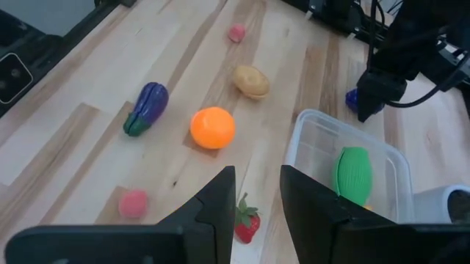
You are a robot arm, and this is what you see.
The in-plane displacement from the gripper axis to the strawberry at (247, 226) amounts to 0.1 cm to the right and 12.4 cm down.
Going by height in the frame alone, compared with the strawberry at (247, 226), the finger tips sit higher.
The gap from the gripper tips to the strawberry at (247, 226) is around 16.2 cm.
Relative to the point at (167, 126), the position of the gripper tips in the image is lower.
